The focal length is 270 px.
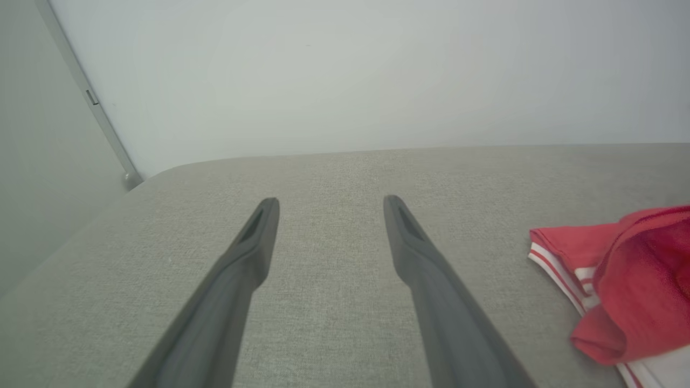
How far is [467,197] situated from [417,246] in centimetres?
25.8

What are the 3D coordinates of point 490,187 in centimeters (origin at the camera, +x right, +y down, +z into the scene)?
(17.6, 0.2, 32.1)

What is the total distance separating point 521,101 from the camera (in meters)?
0.565

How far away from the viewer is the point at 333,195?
0.331 meters

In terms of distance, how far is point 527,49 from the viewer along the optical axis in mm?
514

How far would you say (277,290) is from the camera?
22.0 centimetres

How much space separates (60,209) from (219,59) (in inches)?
19.07

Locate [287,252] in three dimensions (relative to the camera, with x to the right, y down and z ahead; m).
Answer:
(-0.058, 0.065, 0.256)

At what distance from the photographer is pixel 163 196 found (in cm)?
38.2

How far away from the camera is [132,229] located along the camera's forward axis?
31.6cm

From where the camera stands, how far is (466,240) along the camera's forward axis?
0.251 metres

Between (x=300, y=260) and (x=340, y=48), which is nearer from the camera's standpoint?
(x=300, y=260)

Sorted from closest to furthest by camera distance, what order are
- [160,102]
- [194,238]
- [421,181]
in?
[194,238], [421,181], [160,102]

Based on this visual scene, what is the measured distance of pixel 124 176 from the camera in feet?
2.324

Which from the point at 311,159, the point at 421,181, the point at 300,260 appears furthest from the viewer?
the point at 311,159

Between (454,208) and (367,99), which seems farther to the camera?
(367,99)

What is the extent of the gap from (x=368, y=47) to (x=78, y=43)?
0.664 metres

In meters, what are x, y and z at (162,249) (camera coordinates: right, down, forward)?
(-0.197, 0.068, 0.276)

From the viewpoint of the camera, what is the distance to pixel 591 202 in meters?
0.279

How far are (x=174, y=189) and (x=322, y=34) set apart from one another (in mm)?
398

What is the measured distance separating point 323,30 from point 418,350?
554 millimetres

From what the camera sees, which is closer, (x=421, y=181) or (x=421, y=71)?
(x=421, y=181)

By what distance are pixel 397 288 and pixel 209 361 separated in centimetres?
17.9
